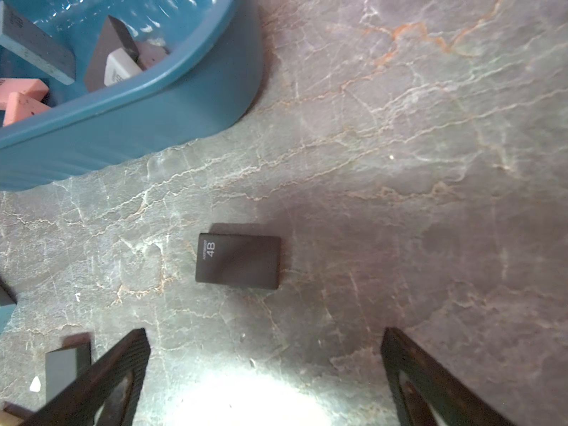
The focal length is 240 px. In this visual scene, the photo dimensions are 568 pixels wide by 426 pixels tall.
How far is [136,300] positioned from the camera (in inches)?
5.51

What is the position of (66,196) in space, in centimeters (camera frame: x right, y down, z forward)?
(-15.9, -1.1, 16.1)

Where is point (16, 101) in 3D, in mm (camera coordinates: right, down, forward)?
(-182, -70, 145)

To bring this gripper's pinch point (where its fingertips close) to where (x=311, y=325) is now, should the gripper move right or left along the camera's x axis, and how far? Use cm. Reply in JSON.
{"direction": "right", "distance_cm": 2.1}

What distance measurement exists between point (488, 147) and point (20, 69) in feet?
1.11

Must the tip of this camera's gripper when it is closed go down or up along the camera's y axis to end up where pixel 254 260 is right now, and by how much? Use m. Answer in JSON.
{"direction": "up", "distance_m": 0.027}

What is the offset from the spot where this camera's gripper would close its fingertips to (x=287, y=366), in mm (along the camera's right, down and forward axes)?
(9, 23, 25)

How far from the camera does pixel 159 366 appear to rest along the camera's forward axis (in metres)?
0.13

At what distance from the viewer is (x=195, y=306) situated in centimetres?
13.3

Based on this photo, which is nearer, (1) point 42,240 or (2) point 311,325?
(2) point 311,325

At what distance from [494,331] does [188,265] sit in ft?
0.49

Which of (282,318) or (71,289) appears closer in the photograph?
(282,318)

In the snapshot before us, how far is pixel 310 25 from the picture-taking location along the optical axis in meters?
0.14

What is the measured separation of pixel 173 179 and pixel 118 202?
43 mm

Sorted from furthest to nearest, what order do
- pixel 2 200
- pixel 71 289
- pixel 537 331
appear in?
pixel 2 200 > pixel 71 289 > pixel 537 331

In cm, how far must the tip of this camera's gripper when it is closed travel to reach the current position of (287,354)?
3.2

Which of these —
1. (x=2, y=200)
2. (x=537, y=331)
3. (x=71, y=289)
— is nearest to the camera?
(x=537, y=331)

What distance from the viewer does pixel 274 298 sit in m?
0.13

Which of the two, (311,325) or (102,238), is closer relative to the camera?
(311,325)

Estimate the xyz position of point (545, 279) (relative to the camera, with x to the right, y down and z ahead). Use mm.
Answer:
(108, 26, 109)

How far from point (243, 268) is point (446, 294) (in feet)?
0.31

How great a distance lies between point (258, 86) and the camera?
0.434 ft

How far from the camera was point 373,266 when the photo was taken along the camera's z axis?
121mm

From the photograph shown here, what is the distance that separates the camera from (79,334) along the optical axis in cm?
14.3

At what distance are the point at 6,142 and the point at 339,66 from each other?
0.16m

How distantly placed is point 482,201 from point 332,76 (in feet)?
0.31

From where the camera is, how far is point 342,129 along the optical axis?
0.435 ft
